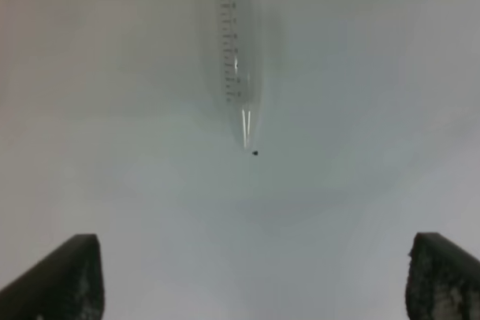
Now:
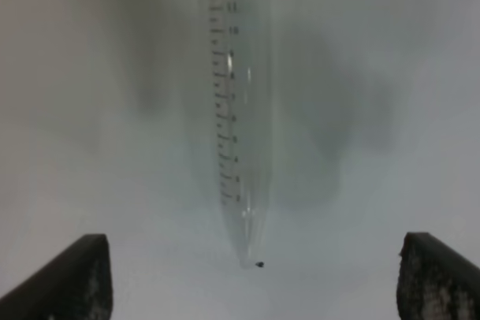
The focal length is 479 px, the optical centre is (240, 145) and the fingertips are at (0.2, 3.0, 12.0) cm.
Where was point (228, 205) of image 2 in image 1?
[231, 101]
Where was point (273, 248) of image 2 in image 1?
[268, 137]
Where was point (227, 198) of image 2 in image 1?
[230, 95]
